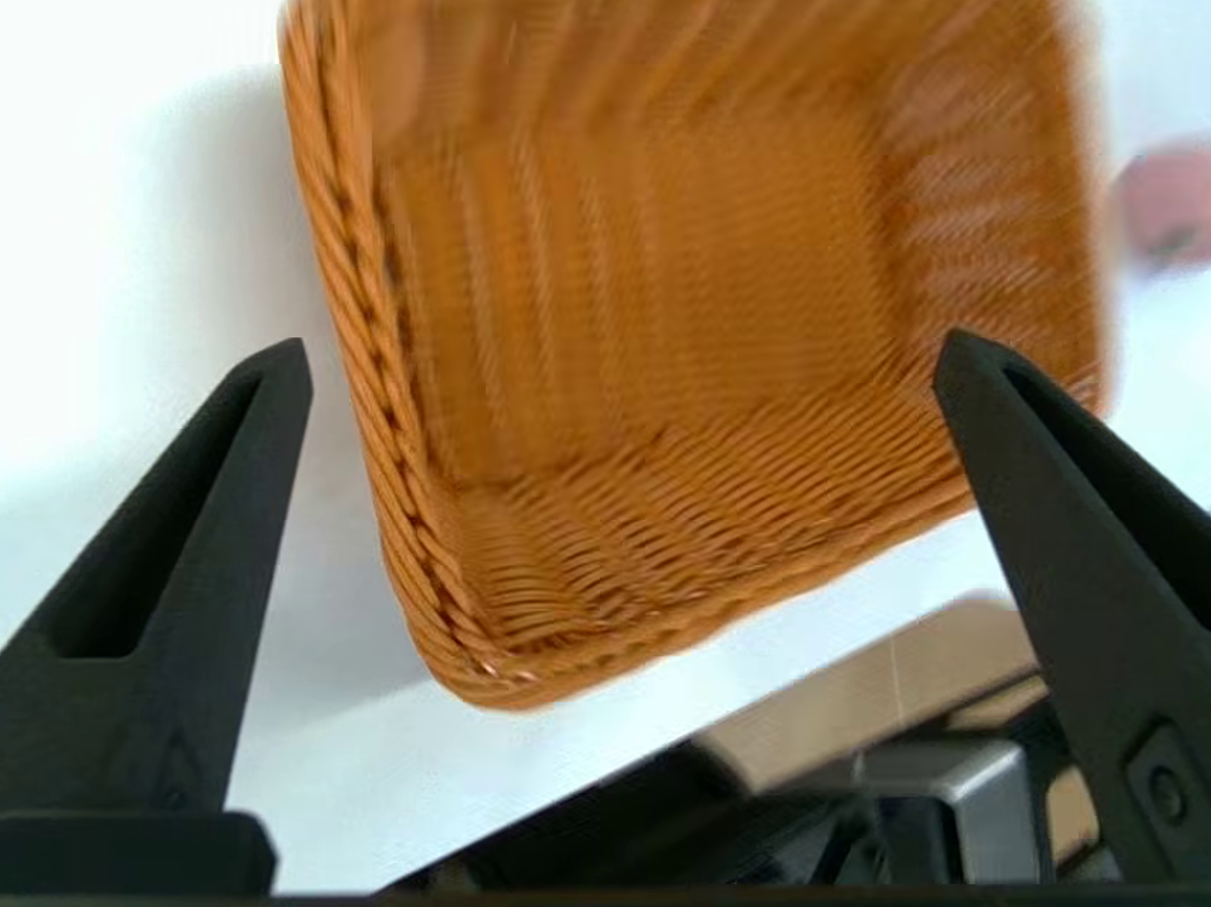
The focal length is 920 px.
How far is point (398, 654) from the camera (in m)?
0.315
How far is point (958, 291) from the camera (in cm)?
38.0
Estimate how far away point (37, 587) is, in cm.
26.2
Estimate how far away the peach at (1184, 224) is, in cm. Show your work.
Physical size ≈ 7.3 cm
Opposite edges: (1169, 141), (1193, 270)
Size in pixels = √((1193 − 1169)² + (270 − 141)²) = 131 px
Depth = focal length × physical size ÷ size in pixels = 920 × 7.3 ÷ 131 = 51.3 cm
